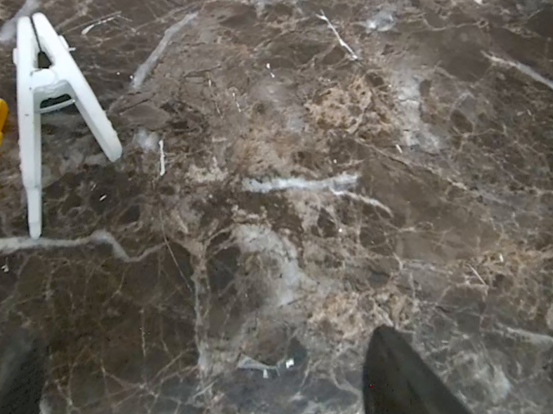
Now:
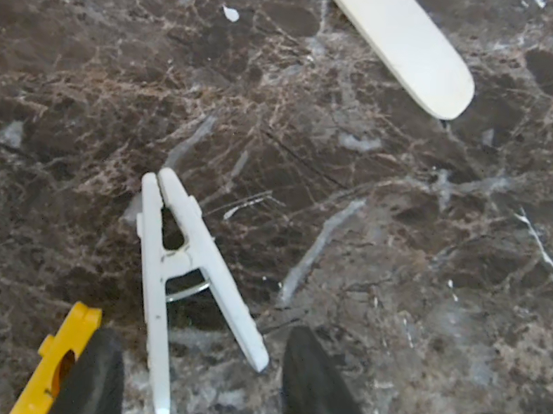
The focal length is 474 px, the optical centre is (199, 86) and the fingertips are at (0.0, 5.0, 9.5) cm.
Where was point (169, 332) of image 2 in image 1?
[41, 119]
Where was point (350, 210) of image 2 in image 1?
[185, 20]
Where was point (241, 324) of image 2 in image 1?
[97, 120]
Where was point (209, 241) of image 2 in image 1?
[71, 62]
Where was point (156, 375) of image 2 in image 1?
[25, 161]
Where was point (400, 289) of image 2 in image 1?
[228, 72]
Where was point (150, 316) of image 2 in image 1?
[21, 113]
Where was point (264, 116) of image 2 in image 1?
out of view
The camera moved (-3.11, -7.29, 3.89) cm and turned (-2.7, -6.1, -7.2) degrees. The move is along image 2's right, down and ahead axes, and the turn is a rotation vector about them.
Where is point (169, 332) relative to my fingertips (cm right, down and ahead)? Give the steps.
In image 1: (41, 119)
Lens distortion: small
Corrected for the turn = (41, 119) rotated by (2.7, 6.1, 7.2) degrees = (94, 80)
Parallax in y = 80 - 332 = -252 px
Pixels from centre = 80 - 86 = -6 px
Depth = (focal length · move down - pixels from centre · move ahead) / parallax = (474 · (-7.29) - (-6) · 3.89) / (-252) = (-3455.46 - (-23.34)) / (-252) = -3432.12 / (-252) = 13.6 cm
Right of the camera ≈ -0.9 cm
Down from the camera ≈ 6.7 cm
Offset = (right, down, depth) - fingertips = (-0.9, 6.7, 13.6) - (0.0, 5.0, 9.5) = (-0.9, 1.7, 4.1) cm
Between the fingers? no
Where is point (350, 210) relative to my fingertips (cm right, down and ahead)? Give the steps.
In image 1: (185, 20)
Lens distortion: small
Corrected for the turn = (185, 20) rotated by (2.7, 6.1, 7.2) degrees = (245, -1)
Parallax in y = -1 - 210 = -211 px
Pixels from centre = -1 - 86 = -87 px
Depth = (focal length · move down - pixels from centre · move ahead) / parallax = (474 · (-7.29) - (-87) · 3.89) / (-211) = (-3455.46 - (-338.43)) / (-211) = -3117.03 / (-211) = 14.8 cm
Right of the camera ≈ 4.7 cm
Down from the camera ≈ 3.6 cm
Offset = (right, down, depth) - fingertips = (4.7, 3.6, 14.8) - (0.0, 5.0, 9.5) = (4.7, -1.4, 5.3) cm
Between the fingers? no
